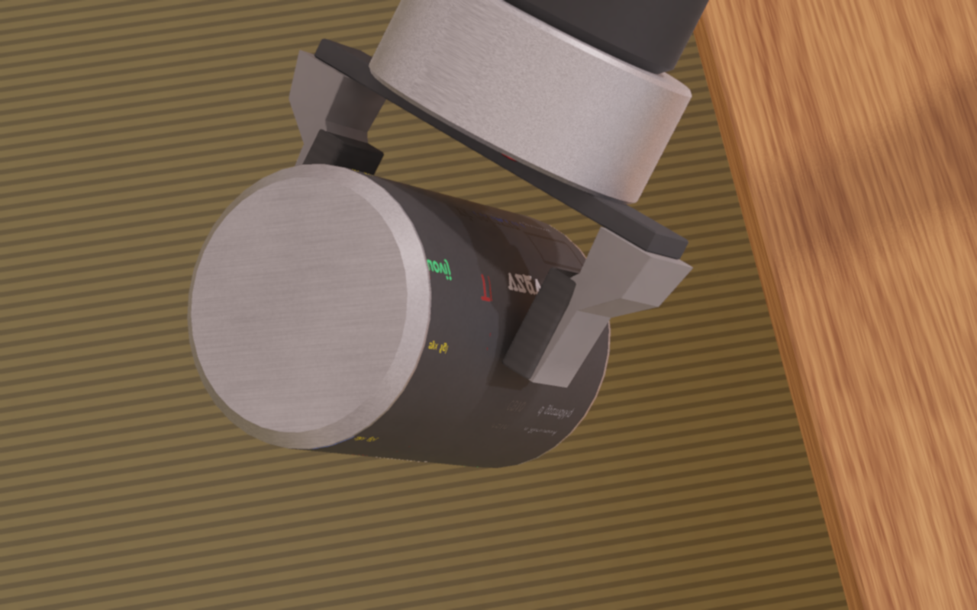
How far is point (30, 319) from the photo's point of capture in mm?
1938

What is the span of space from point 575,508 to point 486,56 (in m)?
1.16

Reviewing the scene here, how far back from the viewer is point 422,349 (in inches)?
28.13

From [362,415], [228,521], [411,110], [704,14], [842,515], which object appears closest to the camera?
[362,415]

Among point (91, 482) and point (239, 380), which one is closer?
point (239, 380)

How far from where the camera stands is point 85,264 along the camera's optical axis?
196.0 cm

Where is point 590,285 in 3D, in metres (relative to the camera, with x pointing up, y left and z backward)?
(0.005, -0.026, -0.737)

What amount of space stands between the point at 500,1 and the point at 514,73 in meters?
0.02

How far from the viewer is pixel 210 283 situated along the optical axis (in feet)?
2.44

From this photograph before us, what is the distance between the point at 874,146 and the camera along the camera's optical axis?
1206 millimetres

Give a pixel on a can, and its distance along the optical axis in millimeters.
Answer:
(380,321), 716 millimeters

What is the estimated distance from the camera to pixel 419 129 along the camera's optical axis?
79.40 inches

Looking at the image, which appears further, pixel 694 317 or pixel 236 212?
pixel 694 317

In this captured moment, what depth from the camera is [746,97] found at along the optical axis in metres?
1.22

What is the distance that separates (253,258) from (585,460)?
1.16 metres

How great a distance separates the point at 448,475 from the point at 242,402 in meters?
1.15

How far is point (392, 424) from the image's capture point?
0.73 m

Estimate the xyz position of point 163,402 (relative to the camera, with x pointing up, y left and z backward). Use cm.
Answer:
(-6.5, 21.8, -190.8)
